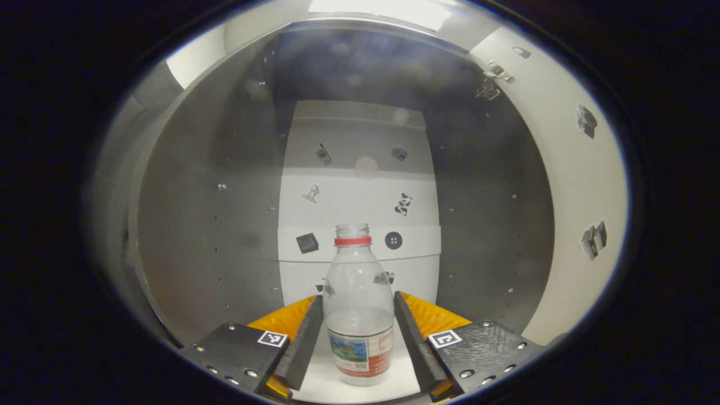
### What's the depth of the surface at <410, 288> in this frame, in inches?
About 14.2 inches

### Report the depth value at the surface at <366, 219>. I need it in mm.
About 378 millimeters

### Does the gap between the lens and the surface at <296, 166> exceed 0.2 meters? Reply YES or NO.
YES

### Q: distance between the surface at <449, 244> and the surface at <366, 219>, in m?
About 0.200 meters

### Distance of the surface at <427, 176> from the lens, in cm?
About 42.6 centimeters

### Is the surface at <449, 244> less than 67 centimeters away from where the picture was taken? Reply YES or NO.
YES

